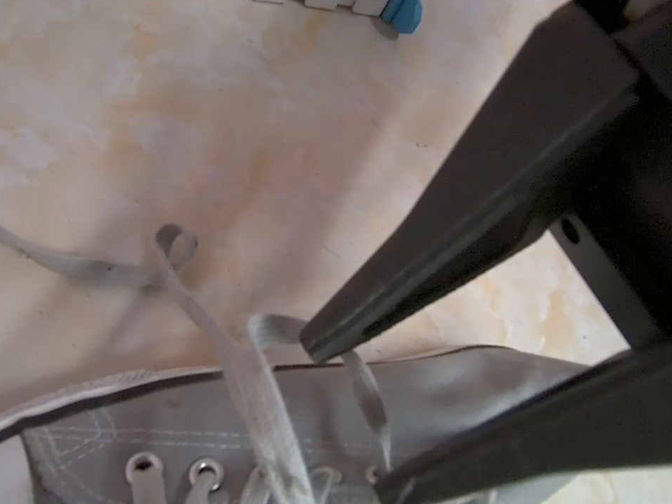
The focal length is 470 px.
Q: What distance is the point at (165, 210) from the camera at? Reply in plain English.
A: The point at (165, 210) sits about 7.5 in away.
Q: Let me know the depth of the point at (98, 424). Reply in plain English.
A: Estimated at 5.0 in.
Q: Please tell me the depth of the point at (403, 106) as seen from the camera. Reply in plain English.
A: 11.0 in from the camera.
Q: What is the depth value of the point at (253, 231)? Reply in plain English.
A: Approximately 8.0 in.
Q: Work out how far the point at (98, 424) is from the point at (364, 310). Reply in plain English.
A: Straight line: 3.3 in.
